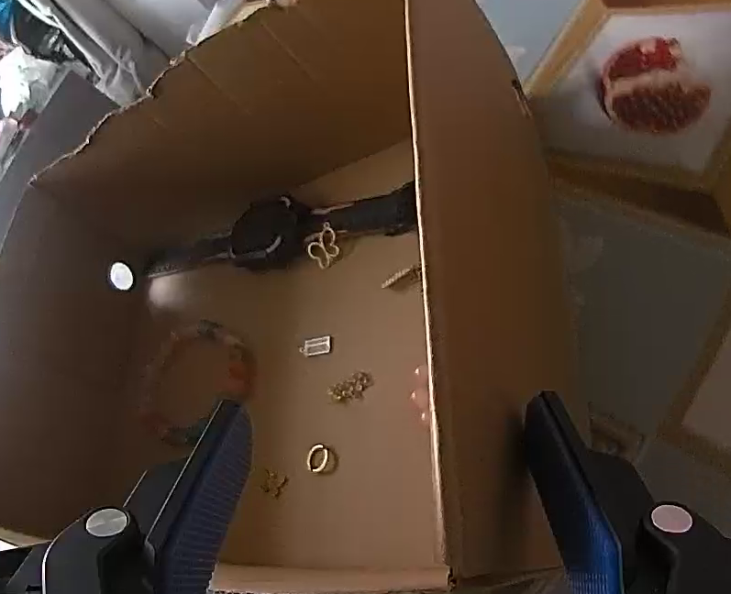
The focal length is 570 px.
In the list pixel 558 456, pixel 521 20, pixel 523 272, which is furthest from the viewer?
pixel 521 20

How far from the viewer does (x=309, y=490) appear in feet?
0.71

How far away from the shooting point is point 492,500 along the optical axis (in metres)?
0.10

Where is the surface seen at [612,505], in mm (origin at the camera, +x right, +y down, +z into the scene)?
(37, 32, 76)

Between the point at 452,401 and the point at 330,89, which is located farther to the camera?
the point at 330,89

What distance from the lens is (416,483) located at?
19.2 cm

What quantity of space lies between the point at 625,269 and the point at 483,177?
0.229 feet

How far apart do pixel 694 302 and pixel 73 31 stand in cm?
191.0

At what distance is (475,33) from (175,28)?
5.840 feet

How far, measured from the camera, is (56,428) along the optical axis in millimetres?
292

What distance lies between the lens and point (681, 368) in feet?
0.49

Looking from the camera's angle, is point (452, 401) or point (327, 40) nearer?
point (452, 401)

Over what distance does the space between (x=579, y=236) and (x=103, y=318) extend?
0.939 feet

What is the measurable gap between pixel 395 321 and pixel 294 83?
11.8 centimetres

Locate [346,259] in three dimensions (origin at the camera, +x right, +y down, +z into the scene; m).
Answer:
(-0.009, -0.017, 0.259)

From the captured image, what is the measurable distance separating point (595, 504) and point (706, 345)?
0.324 feet

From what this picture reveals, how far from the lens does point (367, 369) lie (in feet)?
0.74

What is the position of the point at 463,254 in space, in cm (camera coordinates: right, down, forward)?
(2.0, -0.9, 11.6)

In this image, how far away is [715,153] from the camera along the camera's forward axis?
0.17m

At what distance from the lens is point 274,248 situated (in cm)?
27.6

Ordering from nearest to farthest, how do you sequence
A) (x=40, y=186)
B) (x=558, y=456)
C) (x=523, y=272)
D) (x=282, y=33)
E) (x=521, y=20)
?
1. (x=558, y=456)
2. (x=523, y=272)
3. (x=282, y=33)
4. (x=521, y=20)
5. (x=40, y=186)

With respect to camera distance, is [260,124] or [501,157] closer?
[501,157]

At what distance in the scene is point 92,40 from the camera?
1.54 m
